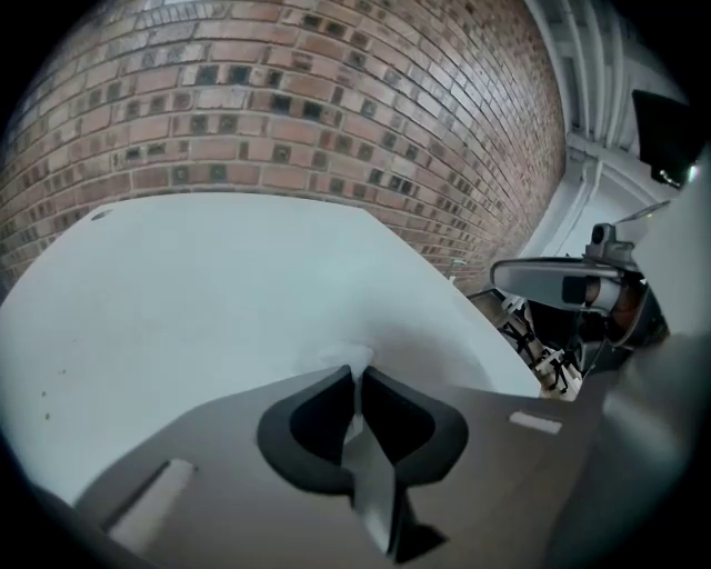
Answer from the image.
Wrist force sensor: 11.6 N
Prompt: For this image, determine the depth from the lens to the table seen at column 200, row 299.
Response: 11 cm.

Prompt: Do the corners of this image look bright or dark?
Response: The corners are dark, with the view fading to black around the rounded edge of the lens.

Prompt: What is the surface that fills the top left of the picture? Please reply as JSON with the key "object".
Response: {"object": "brick wall"}

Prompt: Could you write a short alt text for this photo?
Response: Fisheye view past a dark gripper toward a white tabletop beside a brick wall.

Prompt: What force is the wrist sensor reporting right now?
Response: The wrist force sensor reads 11.6 N.

